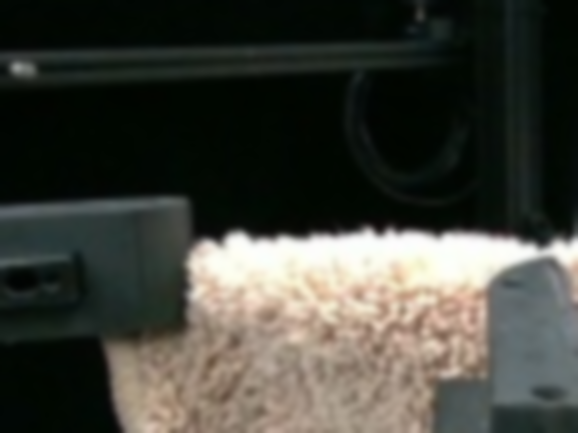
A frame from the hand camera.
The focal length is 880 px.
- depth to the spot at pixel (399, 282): 14.9 centimetres
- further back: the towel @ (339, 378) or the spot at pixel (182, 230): the spot at pixel (182, 230)
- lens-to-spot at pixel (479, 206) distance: 140.2 centimetres
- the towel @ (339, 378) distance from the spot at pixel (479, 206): 128.6 centimetres
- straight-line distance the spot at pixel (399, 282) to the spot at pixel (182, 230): 5.1 centimetres
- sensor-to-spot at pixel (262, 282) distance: 16.9 centimetres
